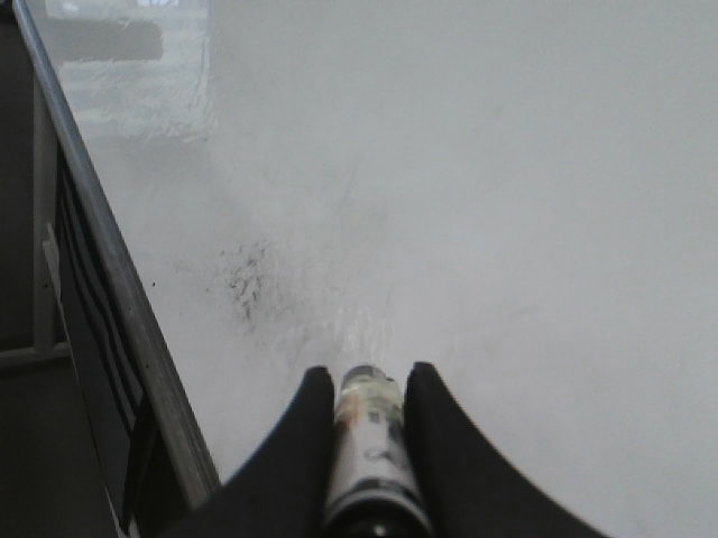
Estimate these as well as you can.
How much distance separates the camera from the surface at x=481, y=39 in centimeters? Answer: 33.9
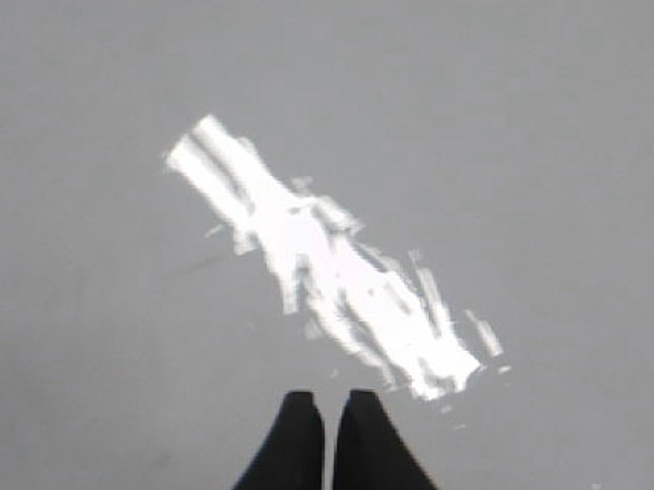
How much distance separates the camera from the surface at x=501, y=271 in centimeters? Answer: 26.4
